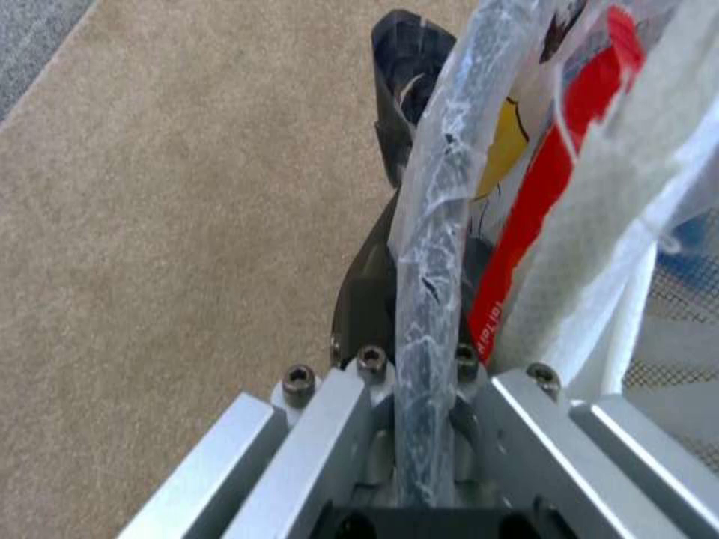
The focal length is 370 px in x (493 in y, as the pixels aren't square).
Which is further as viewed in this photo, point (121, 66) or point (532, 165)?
point (121, 66)

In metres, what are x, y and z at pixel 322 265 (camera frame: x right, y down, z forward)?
(-0.042, -0.006, 0.428)

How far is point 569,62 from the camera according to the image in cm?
13.9

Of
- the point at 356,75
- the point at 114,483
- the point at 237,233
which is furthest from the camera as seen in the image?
the point at 356,75

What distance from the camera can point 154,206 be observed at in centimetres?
40.5

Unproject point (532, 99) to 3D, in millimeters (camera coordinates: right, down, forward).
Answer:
(71, -53, 147)

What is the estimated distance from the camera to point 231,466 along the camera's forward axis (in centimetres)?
7.0

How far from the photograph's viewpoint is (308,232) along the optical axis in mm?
434

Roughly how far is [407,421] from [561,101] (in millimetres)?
118

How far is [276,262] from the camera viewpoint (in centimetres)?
41.5

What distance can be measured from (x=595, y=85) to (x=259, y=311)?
13.28 inches

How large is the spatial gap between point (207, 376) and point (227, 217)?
0.137 metres

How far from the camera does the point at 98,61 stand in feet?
1.465

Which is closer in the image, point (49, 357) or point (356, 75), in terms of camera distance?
point (49, 357)

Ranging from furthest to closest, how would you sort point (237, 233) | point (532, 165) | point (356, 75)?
point (356, 75) → point (237, 233) → point (532, 165)

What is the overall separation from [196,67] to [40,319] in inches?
11.08

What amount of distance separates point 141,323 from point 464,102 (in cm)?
37.7

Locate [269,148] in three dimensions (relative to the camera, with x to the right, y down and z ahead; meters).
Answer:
(-0.111, -0.115, 0.454)

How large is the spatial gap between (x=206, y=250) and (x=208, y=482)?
1.204ft

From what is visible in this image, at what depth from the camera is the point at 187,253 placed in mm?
397

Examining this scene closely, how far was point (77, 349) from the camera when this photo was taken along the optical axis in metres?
0.350

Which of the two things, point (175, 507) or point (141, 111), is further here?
point (141, 111)

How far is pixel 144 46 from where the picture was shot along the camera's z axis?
464 millimetres
